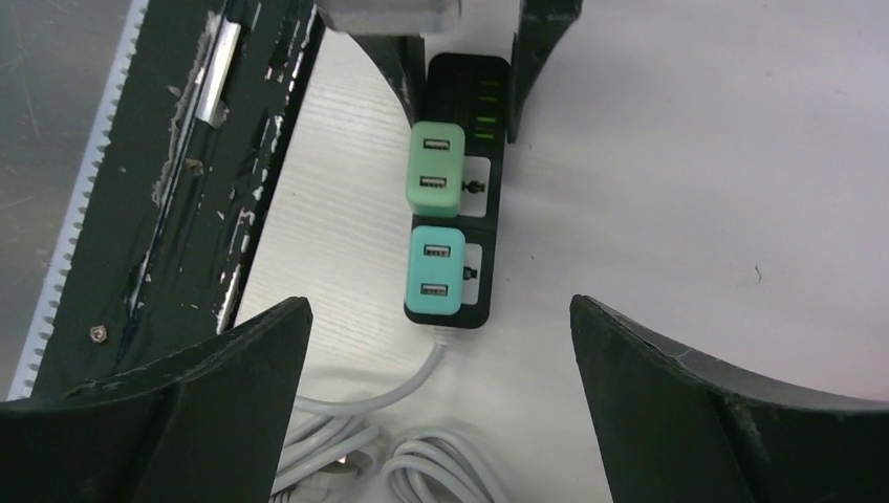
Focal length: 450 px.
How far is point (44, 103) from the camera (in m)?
0.31
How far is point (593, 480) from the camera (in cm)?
27.4
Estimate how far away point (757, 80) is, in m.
0.28
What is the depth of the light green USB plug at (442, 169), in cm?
21.6
